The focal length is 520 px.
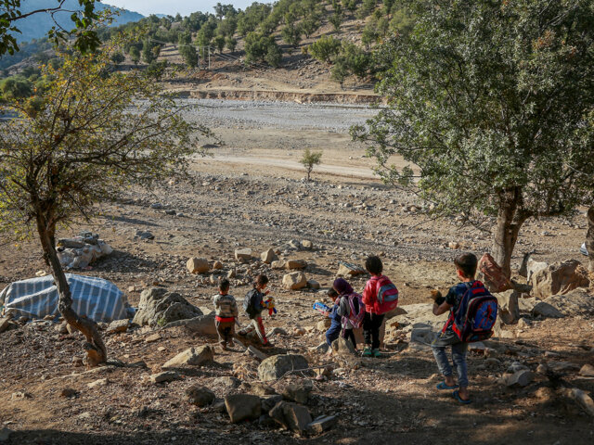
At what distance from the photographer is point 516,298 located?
9.55m

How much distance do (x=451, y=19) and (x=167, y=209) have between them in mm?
15095

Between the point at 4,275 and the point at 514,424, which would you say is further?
the point at 4,275

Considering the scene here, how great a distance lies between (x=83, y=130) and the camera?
754cm

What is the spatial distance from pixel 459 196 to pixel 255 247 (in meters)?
7.99

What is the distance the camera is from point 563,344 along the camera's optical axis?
291 inches

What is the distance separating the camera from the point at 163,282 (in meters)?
14.4

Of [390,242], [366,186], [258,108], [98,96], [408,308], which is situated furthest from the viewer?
[258,108]

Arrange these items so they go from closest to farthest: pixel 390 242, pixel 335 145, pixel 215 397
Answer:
pixel 215 397
pixel 390 242
pixel 335 145

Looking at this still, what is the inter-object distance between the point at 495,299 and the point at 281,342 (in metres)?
4.52

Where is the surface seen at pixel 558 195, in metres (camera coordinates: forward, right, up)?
(12.29, 6.22, 0.65)

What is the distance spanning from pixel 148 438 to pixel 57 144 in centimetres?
431

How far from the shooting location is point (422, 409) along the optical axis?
5508mm

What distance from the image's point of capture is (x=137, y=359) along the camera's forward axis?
27.1ft

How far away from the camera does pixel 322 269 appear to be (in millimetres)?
16047

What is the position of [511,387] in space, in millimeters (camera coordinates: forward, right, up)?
(5742, 2390, -1833)

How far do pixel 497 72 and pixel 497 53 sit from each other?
1.31 ft

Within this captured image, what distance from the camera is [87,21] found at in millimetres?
5828

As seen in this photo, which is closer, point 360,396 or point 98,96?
point 360,396

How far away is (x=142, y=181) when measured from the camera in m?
8.12

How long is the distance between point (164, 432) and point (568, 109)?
10471 millimetres

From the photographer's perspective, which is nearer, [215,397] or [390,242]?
[215,397]

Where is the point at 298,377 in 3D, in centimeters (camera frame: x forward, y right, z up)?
(643, 2, -194)
